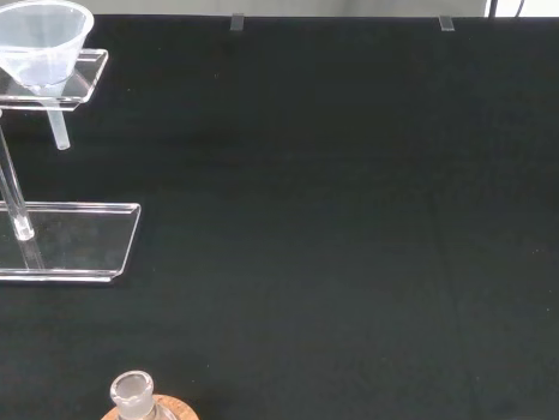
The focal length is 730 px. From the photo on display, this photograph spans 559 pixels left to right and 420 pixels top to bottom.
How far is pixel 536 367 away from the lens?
1.946ft

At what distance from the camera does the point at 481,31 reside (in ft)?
3.318

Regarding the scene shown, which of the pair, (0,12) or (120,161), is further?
(120,161)

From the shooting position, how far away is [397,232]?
0.715 metres

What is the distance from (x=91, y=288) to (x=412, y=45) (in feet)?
1.827

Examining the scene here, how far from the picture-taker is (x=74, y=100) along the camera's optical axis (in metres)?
0.558

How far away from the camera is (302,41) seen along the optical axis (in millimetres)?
998

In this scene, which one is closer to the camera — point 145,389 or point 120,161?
point 145,389

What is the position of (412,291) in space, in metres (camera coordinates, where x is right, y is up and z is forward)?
(0.119, -0.073, 0.657)

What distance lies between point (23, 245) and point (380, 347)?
348 millimetres

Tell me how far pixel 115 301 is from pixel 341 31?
0.539 m

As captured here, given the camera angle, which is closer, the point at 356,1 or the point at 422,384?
the point at 422,384

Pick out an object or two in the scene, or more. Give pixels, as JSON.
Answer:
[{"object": "transparent funnel stand", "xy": [34, 238]}]

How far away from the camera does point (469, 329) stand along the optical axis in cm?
62.4

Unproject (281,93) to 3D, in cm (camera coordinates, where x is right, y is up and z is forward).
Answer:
(0.2, 14.5, 90.5)

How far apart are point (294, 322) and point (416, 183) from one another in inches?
8.96

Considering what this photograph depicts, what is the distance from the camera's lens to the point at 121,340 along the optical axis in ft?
2.052

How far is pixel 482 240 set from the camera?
70.3 cm
